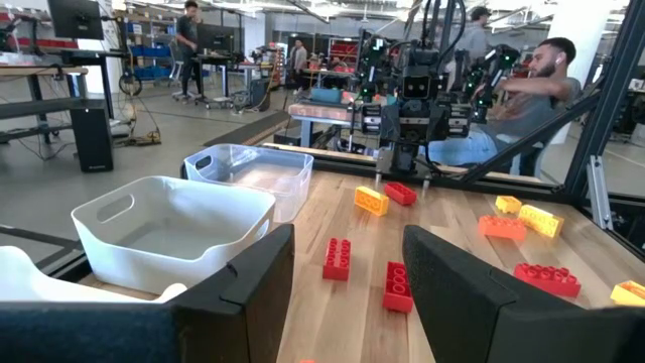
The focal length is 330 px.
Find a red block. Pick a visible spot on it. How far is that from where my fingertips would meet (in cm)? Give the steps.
Where the fingertips would meet: at (355, 242), depth ≈ 11.0 cm
Red block: at (400, 194), depth ≈ 63.1 cm
Forward = object depth − fingertip depth = 63.1 − 11.0 = 52.1 cm
Right of the fingertips ≈ 13.6 cm
Down from the fingertips ≈ -0.1 cm
Total distance = √(forward² + right² + down²) = √(52.1² + 13.6² + (-0.1)²) = 53.8 cm
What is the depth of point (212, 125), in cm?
470.6
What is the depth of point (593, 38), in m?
3.031
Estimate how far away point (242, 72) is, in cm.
481.1
